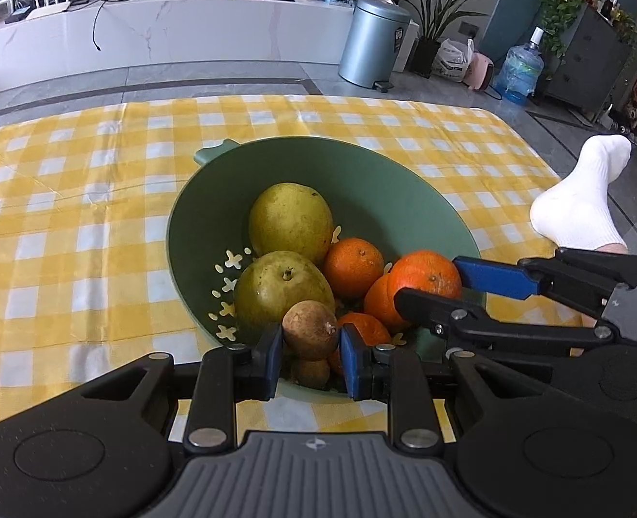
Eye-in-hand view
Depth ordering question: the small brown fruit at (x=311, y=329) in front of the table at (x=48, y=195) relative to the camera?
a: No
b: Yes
b
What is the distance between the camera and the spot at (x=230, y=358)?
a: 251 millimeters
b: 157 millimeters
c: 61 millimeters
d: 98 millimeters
d
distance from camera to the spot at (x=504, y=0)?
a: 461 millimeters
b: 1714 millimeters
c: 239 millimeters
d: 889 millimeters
b
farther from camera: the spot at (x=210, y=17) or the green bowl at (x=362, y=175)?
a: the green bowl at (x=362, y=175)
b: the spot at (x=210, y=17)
b
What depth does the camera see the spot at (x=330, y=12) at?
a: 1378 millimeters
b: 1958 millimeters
a
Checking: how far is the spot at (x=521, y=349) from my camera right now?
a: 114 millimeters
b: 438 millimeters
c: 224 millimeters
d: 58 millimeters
a
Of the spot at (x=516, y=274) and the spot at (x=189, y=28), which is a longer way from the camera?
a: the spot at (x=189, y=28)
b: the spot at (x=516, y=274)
a
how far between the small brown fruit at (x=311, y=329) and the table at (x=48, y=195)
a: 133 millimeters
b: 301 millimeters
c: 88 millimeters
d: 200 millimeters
b
